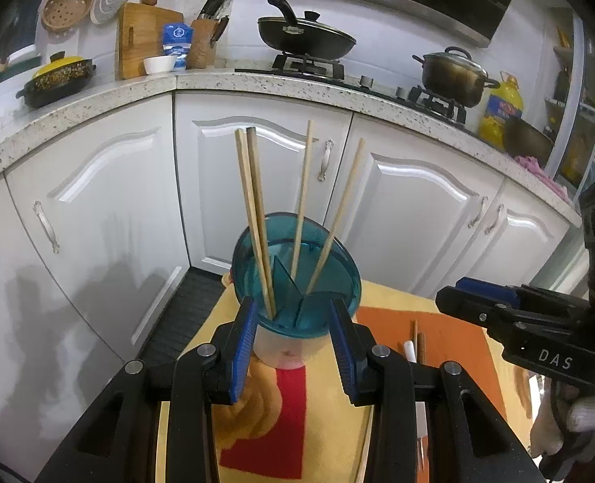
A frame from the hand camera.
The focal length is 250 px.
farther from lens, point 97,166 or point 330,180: point 330,180
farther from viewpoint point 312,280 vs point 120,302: point 120,302
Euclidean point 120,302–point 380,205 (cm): 72.3
